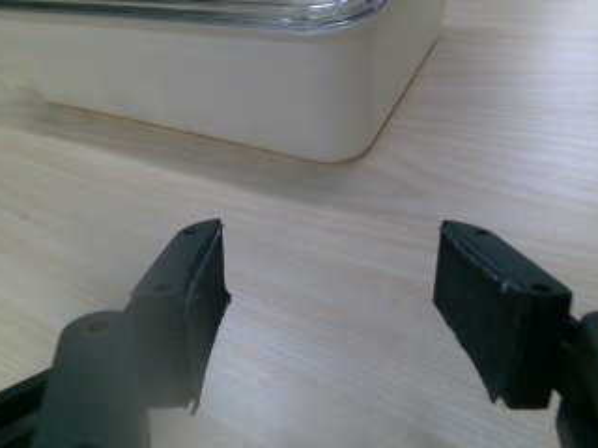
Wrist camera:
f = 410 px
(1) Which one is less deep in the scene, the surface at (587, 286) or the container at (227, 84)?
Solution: the surface at (587, 286)
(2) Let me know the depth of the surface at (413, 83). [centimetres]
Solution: 26.9 cm
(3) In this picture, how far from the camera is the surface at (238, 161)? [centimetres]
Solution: 23.8 cm
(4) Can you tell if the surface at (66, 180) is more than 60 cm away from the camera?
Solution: no
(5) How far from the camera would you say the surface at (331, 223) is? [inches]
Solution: 7.7 in
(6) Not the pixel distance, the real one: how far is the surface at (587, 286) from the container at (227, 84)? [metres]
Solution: 0.183 m
